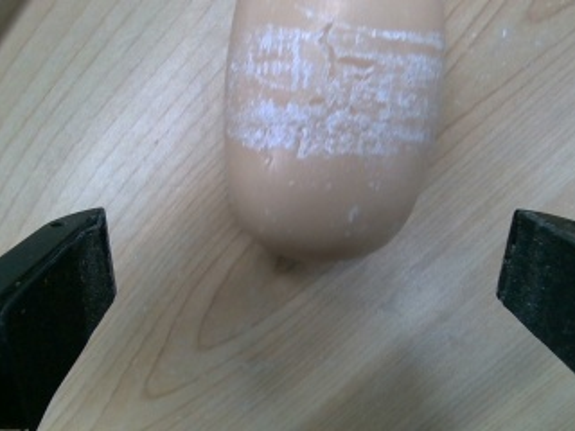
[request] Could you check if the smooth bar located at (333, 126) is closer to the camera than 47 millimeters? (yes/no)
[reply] No.
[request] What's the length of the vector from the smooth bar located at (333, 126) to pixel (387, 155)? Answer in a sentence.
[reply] In the real scene, the smooth bar located at (333, 126) and pixel (387, 155) are separated by 15 millimeters, point to point.
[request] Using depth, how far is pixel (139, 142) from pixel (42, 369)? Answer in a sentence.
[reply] Between pixel (139, 142) and pixel (42, 369), the distance is 78 millimeters.
